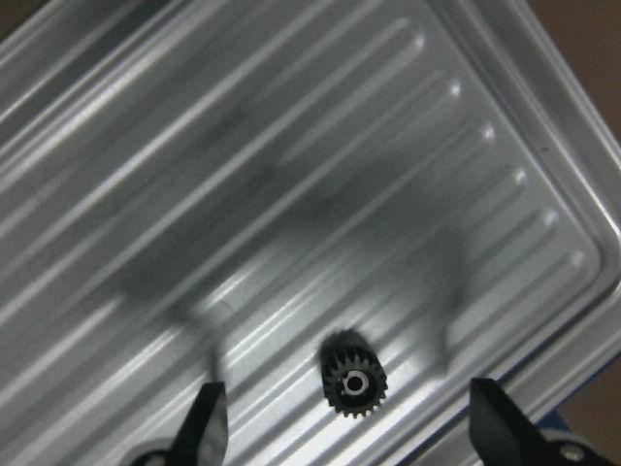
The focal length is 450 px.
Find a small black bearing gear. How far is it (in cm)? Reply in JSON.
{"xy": [352, 373], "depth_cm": 14.8}
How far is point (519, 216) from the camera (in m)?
0.156
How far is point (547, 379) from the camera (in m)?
0.161
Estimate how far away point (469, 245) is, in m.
0.156
